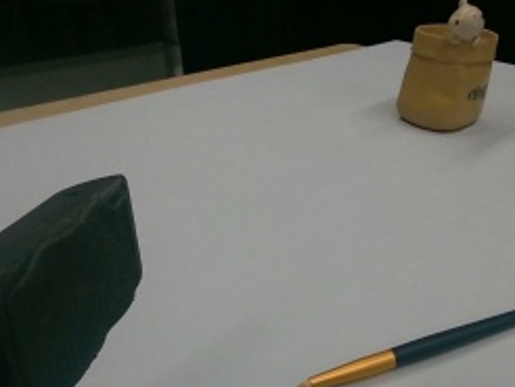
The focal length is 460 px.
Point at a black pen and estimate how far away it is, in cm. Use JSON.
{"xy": [426, 348], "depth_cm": 18.4}
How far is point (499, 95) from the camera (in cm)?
51.3
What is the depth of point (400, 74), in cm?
57.8
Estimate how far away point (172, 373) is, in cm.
17.6
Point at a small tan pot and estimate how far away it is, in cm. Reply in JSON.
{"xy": [440, 99], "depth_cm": 38.8}
